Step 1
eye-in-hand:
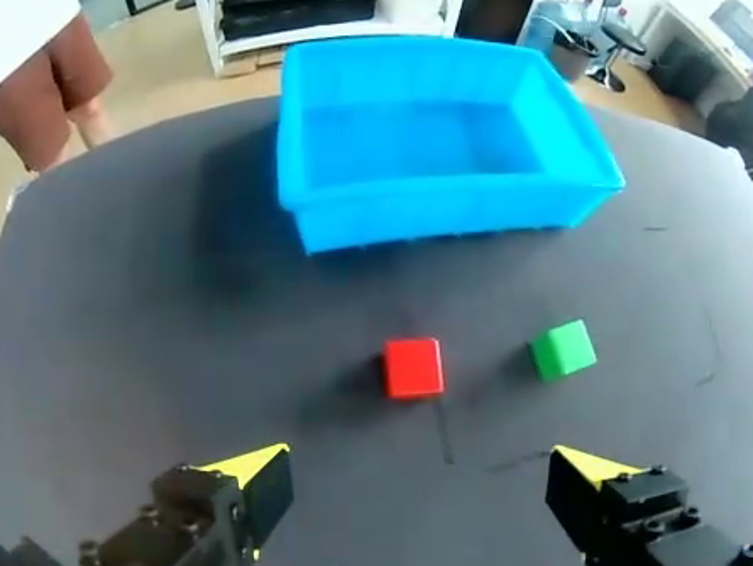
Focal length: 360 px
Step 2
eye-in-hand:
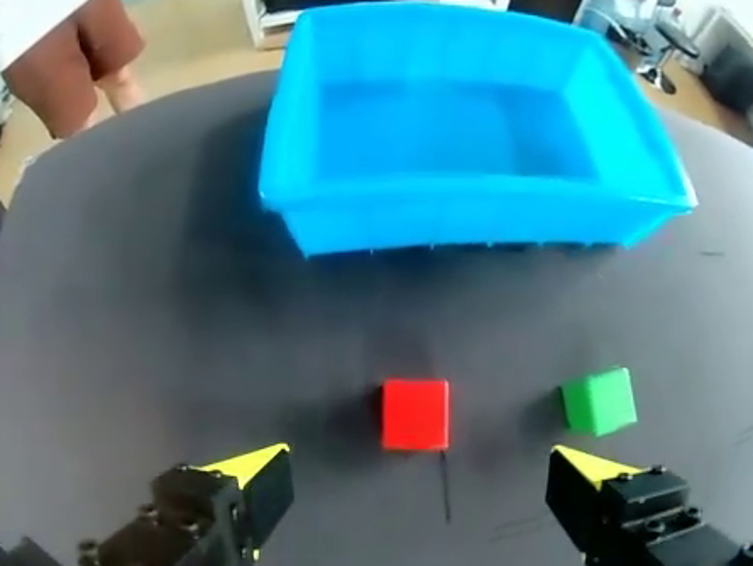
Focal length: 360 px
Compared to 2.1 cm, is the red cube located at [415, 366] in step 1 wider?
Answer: yes
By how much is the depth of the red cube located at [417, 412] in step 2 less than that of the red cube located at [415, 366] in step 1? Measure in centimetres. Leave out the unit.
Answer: 4.0
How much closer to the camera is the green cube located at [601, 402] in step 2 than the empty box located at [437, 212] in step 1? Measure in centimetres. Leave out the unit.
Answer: 5.3
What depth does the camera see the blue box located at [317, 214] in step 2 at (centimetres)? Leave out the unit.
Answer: 15.0
